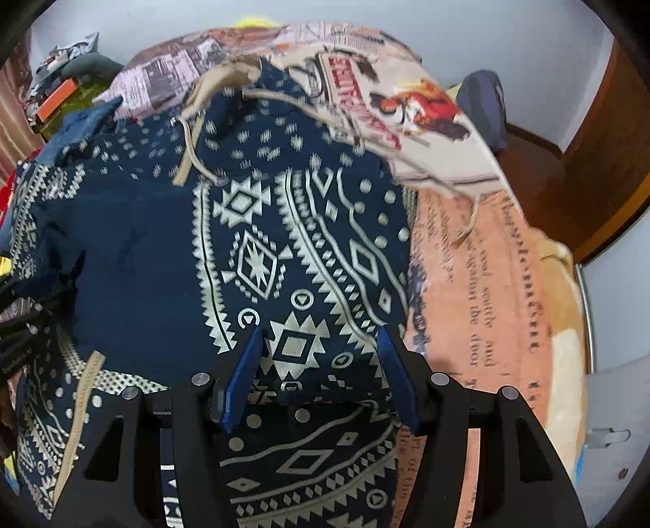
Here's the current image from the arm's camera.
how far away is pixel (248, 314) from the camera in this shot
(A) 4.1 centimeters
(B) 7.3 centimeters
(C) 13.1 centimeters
(C)
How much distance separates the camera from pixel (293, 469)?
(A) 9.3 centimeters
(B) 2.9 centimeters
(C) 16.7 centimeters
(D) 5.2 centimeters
(A)
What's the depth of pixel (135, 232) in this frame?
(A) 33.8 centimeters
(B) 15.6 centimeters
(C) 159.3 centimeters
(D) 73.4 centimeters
(B)
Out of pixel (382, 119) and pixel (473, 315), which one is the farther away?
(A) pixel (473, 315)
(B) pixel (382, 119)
(B)
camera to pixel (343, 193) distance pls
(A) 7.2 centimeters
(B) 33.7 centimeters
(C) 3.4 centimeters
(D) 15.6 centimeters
(D)
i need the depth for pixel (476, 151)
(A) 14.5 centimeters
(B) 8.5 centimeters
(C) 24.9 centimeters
(C)
